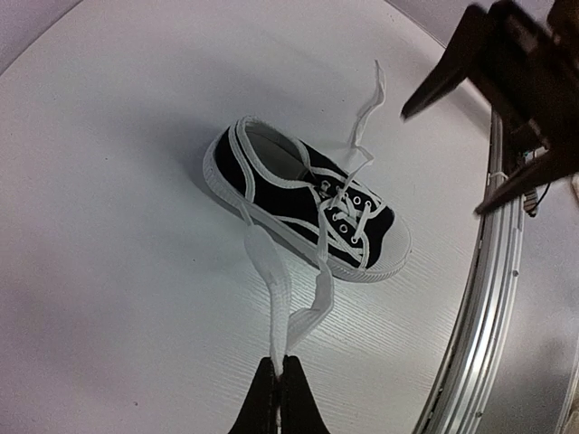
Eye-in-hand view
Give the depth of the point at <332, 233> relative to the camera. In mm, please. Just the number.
292

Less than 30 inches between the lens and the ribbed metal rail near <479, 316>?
Yes.

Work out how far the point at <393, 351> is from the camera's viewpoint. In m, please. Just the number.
0.333

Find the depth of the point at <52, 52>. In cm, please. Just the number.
28.6

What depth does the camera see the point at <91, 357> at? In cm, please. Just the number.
23.6

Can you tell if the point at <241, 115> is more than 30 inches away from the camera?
No.

